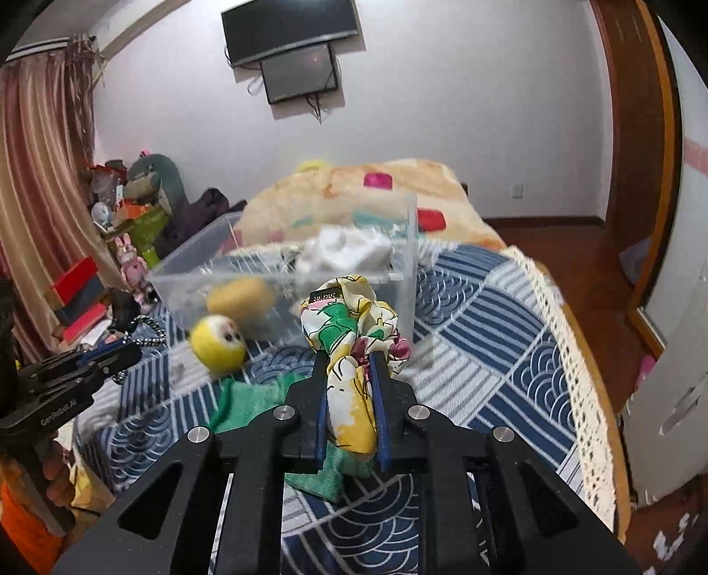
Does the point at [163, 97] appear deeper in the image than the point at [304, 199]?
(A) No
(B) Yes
B

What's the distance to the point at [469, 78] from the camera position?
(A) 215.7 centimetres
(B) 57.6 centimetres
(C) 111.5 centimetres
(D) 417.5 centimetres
C

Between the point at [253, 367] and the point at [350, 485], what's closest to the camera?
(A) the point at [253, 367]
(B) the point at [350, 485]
B

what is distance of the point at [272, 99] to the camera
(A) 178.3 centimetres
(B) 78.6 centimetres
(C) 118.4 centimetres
C

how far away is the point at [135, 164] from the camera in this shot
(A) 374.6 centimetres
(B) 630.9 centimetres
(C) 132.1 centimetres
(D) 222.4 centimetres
C

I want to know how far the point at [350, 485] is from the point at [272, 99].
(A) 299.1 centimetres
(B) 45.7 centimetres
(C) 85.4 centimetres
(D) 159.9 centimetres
D

